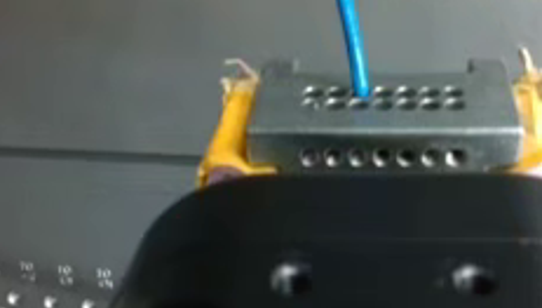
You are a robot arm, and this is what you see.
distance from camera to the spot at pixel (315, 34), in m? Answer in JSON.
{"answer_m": 0.247}

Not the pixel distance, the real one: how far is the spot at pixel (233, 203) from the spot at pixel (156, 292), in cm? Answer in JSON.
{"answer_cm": 1.7}

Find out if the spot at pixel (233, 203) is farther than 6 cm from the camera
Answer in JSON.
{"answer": true}

